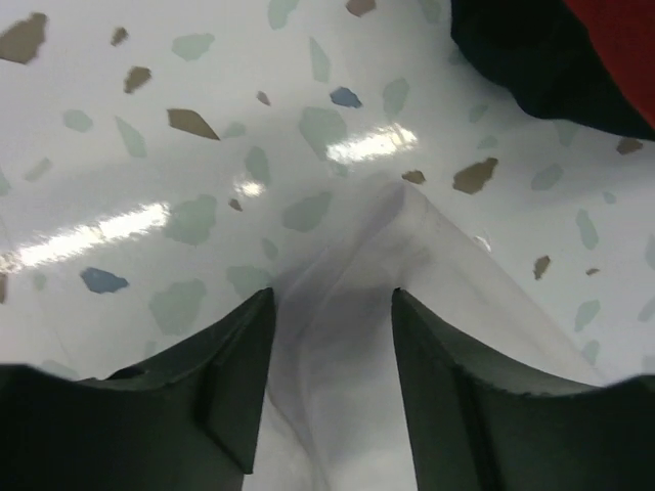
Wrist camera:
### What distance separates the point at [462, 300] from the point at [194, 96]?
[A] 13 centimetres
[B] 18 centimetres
A

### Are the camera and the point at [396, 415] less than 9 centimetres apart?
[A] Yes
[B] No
B

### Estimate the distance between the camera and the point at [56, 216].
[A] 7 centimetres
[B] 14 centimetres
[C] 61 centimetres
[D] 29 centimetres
B

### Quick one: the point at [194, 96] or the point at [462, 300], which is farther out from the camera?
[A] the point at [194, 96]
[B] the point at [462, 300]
B

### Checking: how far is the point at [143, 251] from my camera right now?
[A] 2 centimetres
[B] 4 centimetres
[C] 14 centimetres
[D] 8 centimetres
C

